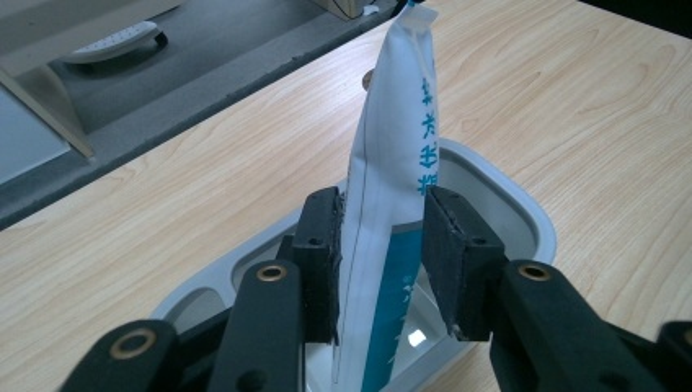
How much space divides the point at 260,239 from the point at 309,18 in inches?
67.63

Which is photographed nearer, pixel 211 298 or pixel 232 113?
pixel 211 298

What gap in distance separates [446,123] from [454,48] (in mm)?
113

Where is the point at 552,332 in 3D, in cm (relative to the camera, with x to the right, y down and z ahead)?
(3.1, 2.1, 5.3)

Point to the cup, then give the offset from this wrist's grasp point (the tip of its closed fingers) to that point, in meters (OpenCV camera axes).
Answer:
[523, 221], offset (0.059, 0.002, 0.024)

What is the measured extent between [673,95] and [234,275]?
1.255ft

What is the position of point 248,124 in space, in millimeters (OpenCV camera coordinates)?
(-96, -70, 348)

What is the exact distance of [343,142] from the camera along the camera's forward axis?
31.9 cm

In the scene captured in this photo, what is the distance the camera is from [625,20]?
36.9 cm

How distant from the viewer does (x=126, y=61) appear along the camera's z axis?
1.617 m

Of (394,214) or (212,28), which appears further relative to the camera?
(212,28)

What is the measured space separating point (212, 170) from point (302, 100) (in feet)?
0.372

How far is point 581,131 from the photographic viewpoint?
11.51 inches

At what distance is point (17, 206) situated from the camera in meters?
1.159

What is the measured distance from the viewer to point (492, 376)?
202mm

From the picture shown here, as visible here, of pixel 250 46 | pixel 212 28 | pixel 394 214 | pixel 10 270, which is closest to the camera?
pixel 394 214

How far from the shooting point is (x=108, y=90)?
1.502 metres

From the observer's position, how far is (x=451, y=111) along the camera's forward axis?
1.059 feet
